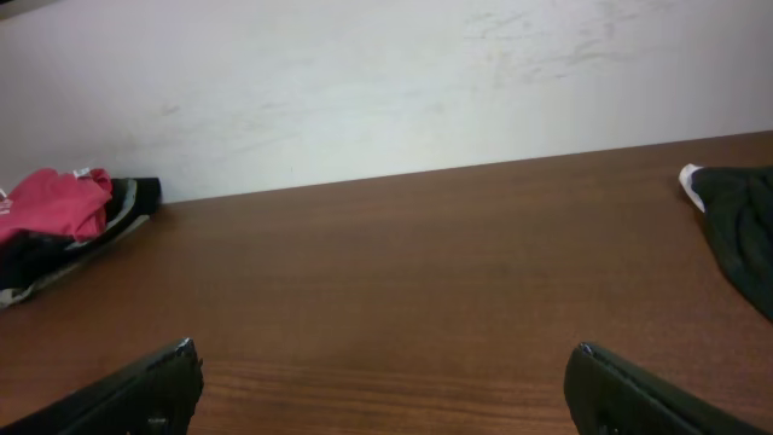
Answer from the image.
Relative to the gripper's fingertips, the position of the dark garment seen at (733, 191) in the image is higher.
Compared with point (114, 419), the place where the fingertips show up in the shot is higher.
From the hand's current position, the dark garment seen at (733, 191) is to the right.
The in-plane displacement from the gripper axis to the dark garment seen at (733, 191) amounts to 33.6 centimeters to the right and 6.2 centimeters down.
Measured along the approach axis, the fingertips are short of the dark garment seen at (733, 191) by 28.0 centimeters.
